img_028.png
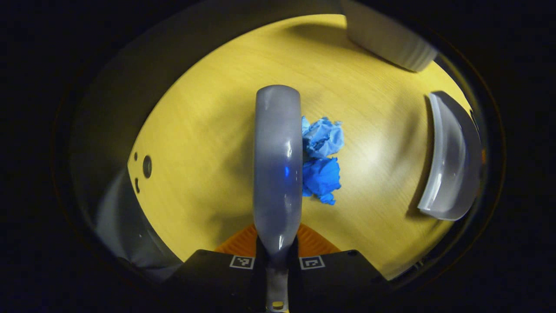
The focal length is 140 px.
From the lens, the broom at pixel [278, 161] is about 10 cm away.
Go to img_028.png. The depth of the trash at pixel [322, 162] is 12 cm.
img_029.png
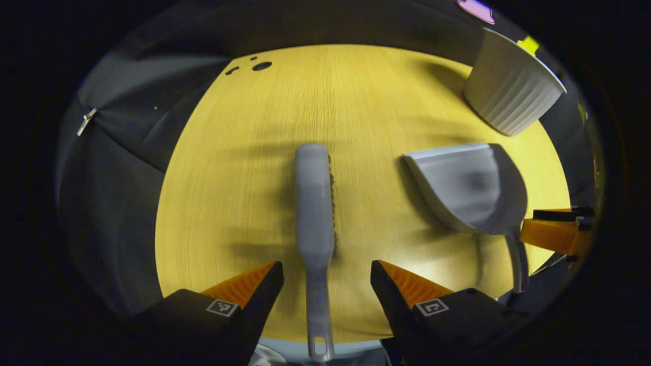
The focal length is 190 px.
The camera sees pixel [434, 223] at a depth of 17 cm.
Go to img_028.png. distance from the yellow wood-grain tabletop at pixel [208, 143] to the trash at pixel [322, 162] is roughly 14 cm
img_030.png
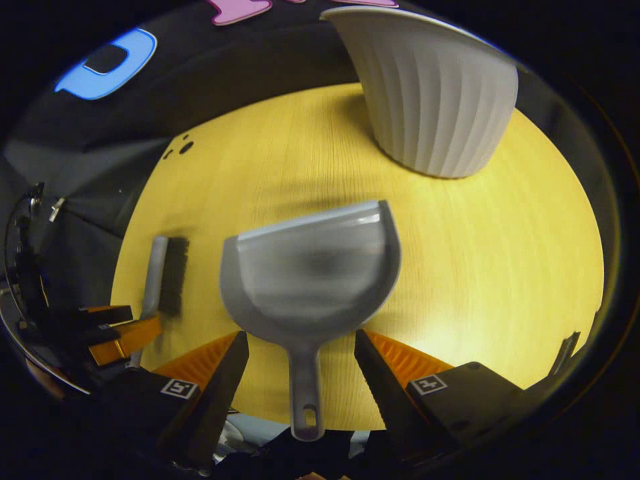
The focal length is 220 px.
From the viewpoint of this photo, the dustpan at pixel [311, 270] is 24 cm away.
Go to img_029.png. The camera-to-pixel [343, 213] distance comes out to 18 cm.
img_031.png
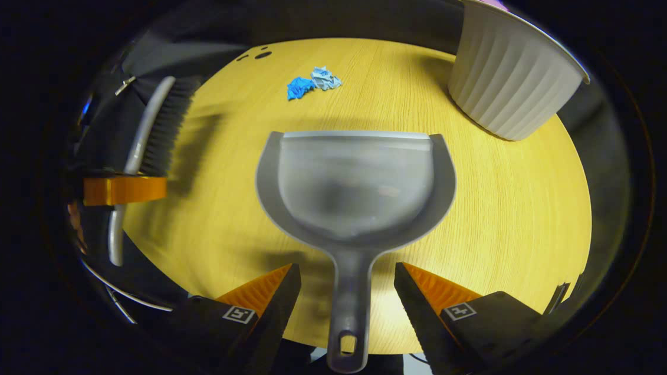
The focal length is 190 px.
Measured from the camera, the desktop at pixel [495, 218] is 16 cm away.
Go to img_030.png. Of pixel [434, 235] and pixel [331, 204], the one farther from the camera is pixel [331, 204].
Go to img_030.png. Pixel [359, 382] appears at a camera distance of 19 cm.
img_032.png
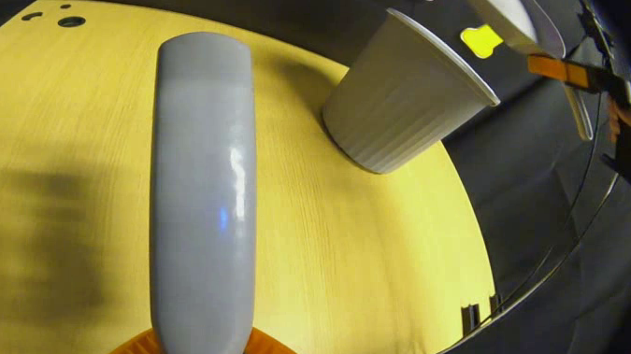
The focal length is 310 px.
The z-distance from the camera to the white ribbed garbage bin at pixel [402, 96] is 37 cm.
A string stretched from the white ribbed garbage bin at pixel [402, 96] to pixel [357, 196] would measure 16 cm.
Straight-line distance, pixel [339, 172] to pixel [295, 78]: 23 cm.
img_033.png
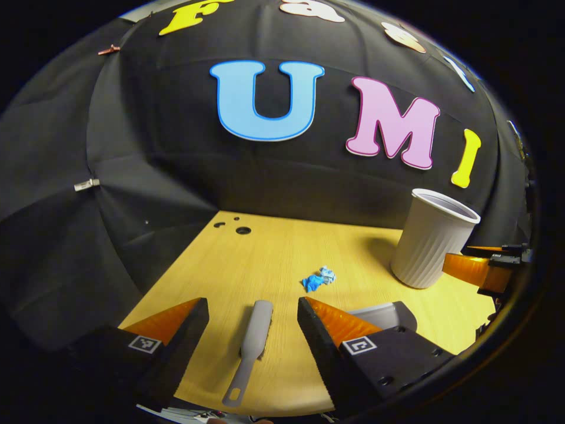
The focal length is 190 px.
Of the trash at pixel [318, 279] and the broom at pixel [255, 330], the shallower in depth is the broom.
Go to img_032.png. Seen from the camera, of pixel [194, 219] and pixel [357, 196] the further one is pixel [357, 196].
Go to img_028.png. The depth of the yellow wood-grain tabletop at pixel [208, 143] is 17 cm.
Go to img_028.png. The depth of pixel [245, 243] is 9 cm.
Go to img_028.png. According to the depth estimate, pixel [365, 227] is 12 cm from the camera.
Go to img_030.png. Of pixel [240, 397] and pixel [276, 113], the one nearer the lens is pixel [240, 397].
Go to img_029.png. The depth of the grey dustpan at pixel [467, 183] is 19 cm.
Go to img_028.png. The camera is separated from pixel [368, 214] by 12 cm.
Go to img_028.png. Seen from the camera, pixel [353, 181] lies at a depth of 13 cm.
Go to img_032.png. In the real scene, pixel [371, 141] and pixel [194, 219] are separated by 37 cm, point to point.
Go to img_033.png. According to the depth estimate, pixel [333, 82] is 44 cm from the camera.
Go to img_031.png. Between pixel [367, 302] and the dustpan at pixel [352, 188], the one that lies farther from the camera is the dustpan at pixel [352, 188].
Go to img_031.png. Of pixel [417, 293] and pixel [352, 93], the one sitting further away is pixel [352, 93].
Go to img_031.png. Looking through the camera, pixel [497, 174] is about 18 cm away.
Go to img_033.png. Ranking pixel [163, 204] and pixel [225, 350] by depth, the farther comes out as pixel [163, 204].
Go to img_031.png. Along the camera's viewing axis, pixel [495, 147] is 20 cm out.
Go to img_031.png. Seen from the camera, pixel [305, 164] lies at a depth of 21 cm.
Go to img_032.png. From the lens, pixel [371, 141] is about 43 cm away.
